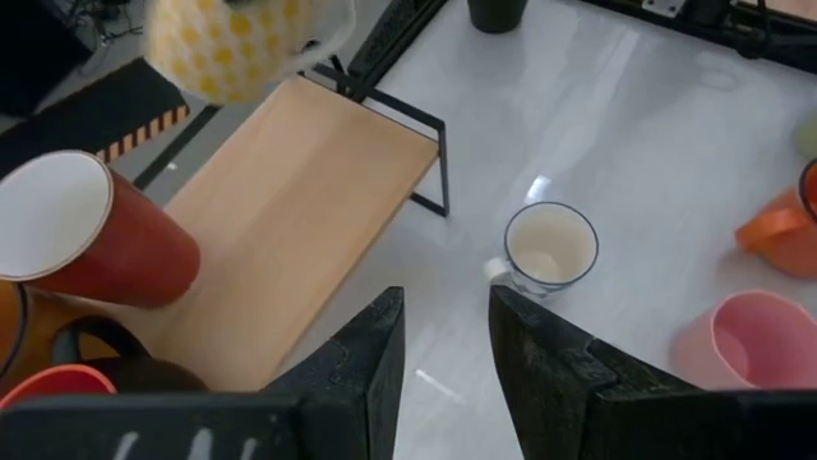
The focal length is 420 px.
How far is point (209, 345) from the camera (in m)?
0.337
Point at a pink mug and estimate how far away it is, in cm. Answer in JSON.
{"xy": [744, 349], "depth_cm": 41.1}
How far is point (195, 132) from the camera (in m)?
1.736
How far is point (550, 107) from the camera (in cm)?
57.4
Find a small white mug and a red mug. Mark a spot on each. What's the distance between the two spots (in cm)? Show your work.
Small white mug: at (552, 238), depth ≈ 39.2 cm
Red mug: at (95, 244), depth ≈ 25.5 cm
Offset in the image plane ≈ 33.0 cm
Depth offset = 39.2 − 25.5 = 13.7 cm
Straight-line distance = √(offset in the image plane² + depth offset²) = √(33.0² + 13.7²) = 35.7 cm
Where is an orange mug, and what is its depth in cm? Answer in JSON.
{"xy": [779, 235], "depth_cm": 40.9}
